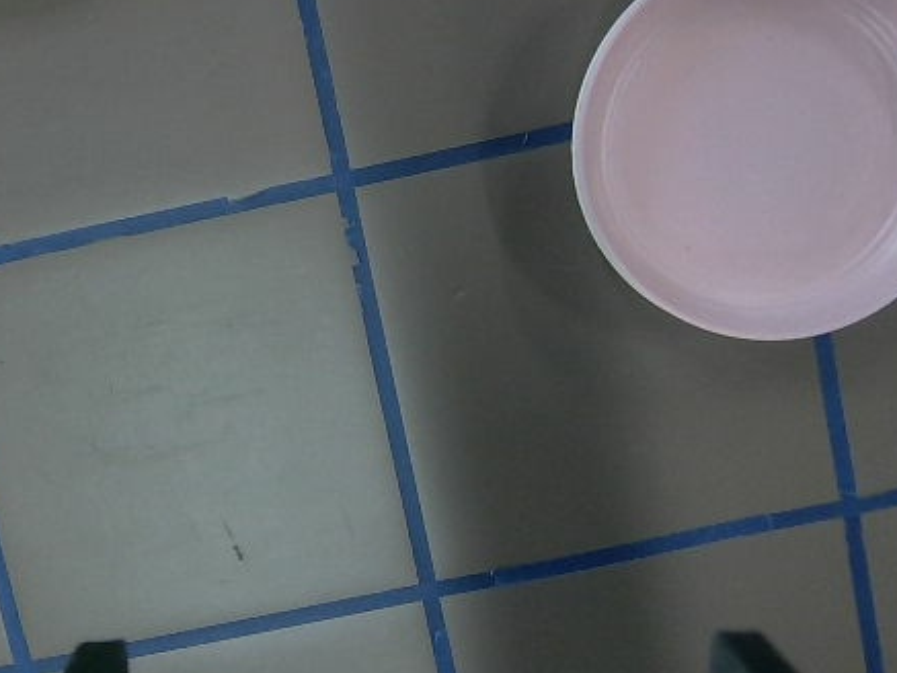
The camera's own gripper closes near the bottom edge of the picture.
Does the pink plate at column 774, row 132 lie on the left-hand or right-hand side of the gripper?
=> Going by the photo, right.
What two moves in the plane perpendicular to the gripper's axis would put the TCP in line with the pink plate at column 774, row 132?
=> Go 8.5 inches right and 4.5 inches up.
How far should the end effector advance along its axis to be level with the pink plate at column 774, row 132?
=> Around 14.3 inches forward.
